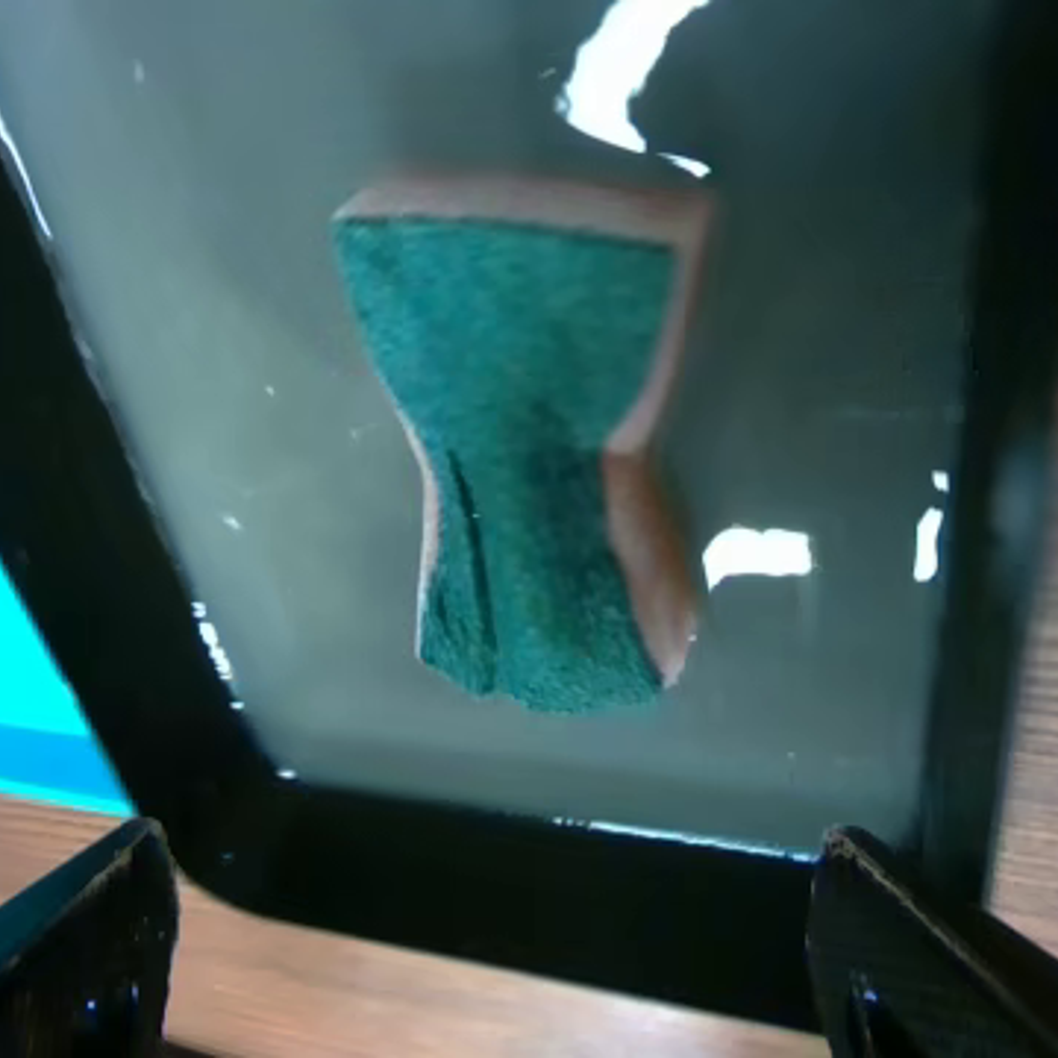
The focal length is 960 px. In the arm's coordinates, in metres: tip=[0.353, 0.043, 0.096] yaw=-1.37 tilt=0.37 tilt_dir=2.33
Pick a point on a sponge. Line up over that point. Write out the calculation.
Sponge: at (542, 471)
Going straight down, the gripper lands at: (648, 449)
Error right in the image ≈ -0.015 m
Error up in the image ≈ -0.001 m
Image right, in the arm's axes = (cos(yaw), sin(yaw)) = (cos(-1.37), sin(-1.37)) = (0.199, -0.980)
Image up, in the arm's axes = (-sin(yaw), cos(yaw)) = (0.980, 0.199)
Move = error right × image right + error up × image up = -0.015 × (0.199, -0.980) + (-0.001) × (0.980, 0.199) = (-0.004, 0.015) m
New position = tip + move = (0.353, 0.043) + (-0.004, 0.015) = (0.349, 0.058) m
Distance to move = √((-0.004)² + 0.015²) = 0.016 m
Lined up before moving (within 0.02 m)? 0.016 < 0.02, so yes
